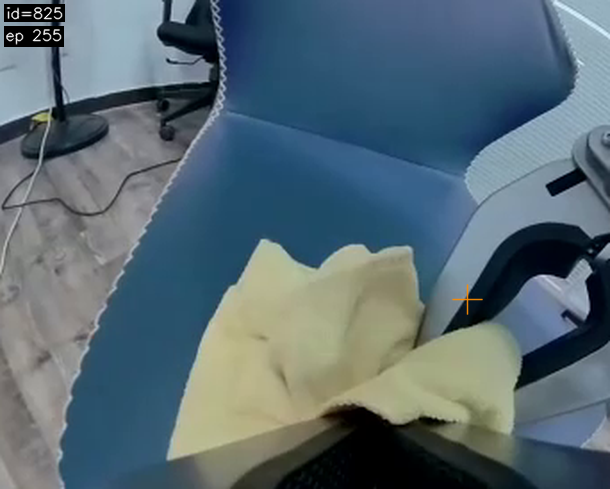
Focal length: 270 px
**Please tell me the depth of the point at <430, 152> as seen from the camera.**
34.6 cm.

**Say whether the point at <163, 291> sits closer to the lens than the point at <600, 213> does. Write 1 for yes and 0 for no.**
0

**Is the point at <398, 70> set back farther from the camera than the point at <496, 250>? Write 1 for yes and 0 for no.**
1

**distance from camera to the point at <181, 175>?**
21.2 cm.

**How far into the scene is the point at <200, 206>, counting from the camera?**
19.1 cm.

